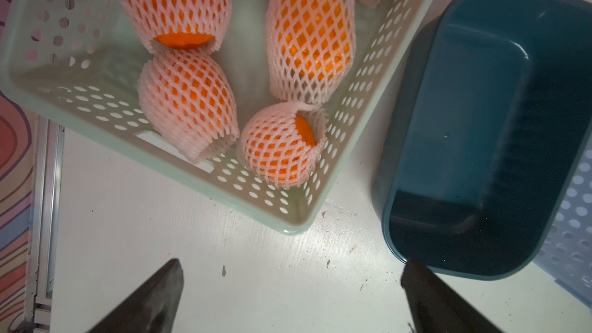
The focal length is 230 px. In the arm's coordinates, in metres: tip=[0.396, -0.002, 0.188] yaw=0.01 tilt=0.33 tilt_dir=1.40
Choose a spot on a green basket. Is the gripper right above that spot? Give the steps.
Green basket: at (74, 56)
Spot straight below the gripper: (284, 186)
Gap right in the picture ≈ -0.181 m
Gap up in the picture ≈ 0.104 m
Picture right, in the arm's axes = (cos(yaw), sin(yaw)) = (cos(0.01), sin(0.01)) = (1.000, 0.010)
Picture up, in the arm's axes = (-sin(yaw), cos(yaw)) = (-0.010, 1.000)
Move = gap right · picture right + gap up · picture up = -0.181 · (1.000, 0.010) + 0.104 · (-0.010, 1.000) = (-0.182, 0.102) m
Target = tip + move = (0.396, -0.002) + (-0.182, 0.102) = (0.214, 0.100) m
Length of the move = √((-0.182)² + 0.102²) = 0.209 m
Lined up (within 0.02 m)? 0.209 ≥ 0.02, so no
